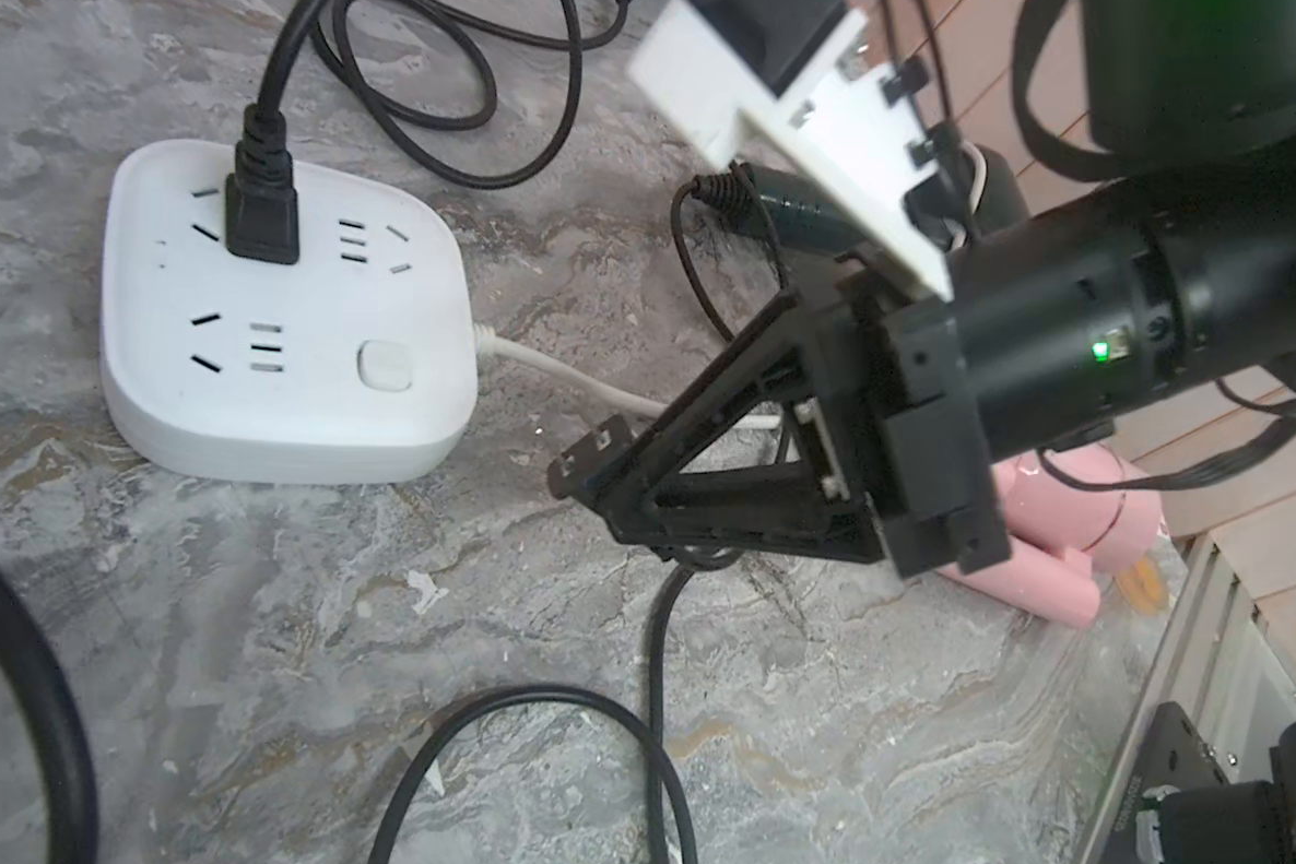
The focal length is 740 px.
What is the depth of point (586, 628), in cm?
26.3
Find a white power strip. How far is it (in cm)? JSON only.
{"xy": [299, 371], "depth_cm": 21.2}
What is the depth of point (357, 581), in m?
0.226
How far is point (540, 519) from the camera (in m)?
0.269
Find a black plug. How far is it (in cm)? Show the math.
Pixel: (263, 172)
Edges: (258, 107), (262, 260)
Size in pixels = √((262 − 258)² + (260 − 107)²) = 153 px
True size ≈ 4.2 cm
Depth = focal length × true size / size in pixels = 740 × 4.2 / 153 = 20.3 cm
